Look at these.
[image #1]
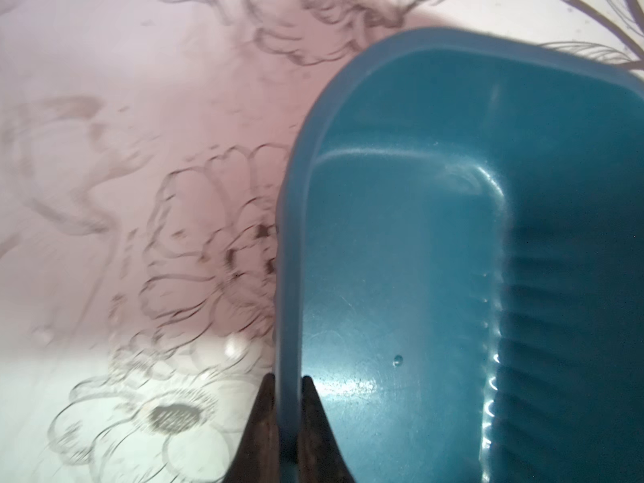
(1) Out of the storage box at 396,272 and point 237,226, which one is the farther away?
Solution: storage box at 396,272
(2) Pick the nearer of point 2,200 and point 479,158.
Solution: point 2,200
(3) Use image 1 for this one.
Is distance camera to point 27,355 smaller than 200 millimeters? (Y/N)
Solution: Y
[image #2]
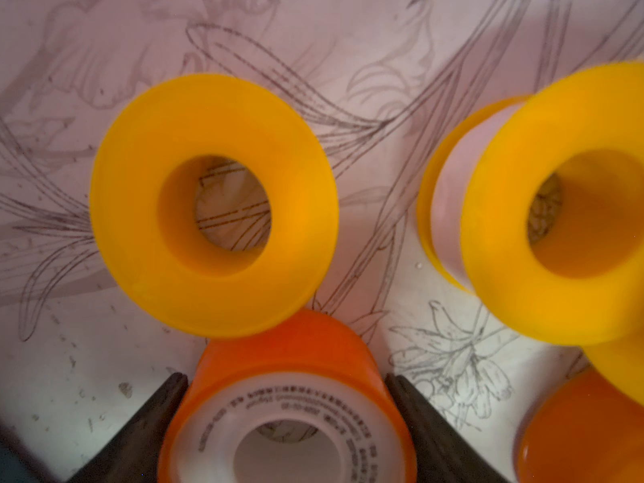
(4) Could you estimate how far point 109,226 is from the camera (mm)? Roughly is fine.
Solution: 57
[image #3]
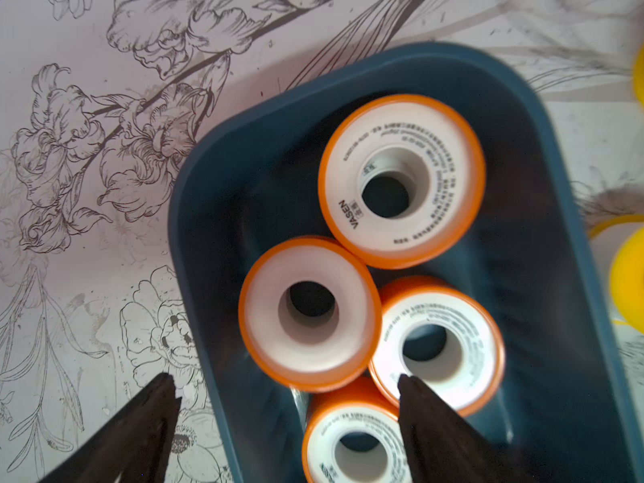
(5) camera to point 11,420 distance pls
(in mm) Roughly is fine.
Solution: 215
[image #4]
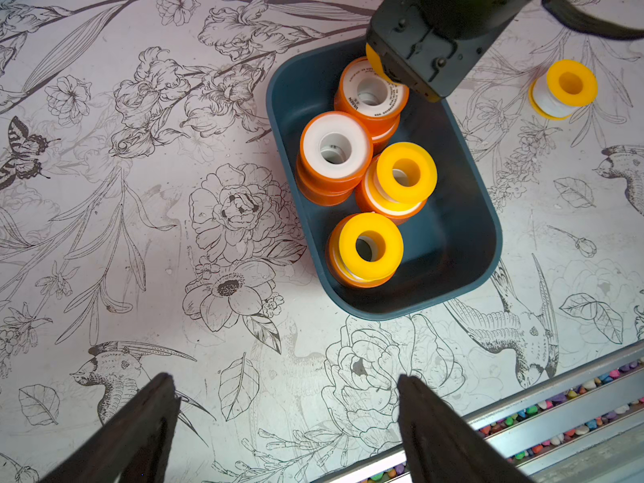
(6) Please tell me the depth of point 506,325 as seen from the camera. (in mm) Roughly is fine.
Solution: 309
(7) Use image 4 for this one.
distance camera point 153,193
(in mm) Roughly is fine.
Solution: 286
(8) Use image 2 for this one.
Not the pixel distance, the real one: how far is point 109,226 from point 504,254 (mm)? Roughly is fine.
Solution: 90
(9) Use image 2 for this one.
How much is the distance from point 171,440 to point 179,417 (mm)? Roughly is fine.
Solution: 4
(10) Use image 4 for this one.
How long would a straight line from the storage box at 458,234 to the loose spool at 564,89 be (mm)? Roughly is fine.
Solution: 226
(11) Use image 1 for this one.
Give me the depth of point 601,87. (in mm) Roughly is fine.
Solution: 110
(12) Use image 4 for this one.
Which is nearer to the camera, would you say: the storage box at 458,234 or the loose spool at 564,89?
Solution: storage box
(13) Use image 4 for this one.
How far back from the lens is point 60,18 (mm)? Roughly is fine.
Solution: 311
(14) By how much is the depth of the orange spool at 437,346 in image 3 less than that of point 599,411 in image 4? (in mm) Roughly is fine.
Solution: 129
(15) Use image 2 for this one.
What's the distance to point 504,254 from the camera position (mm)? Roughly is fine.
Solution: 66
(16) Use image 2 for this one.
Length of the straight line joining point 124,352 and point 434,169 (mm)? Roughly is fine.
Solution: 119
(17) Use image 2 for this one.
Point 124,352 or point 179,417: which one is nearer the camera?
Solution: point 179,417
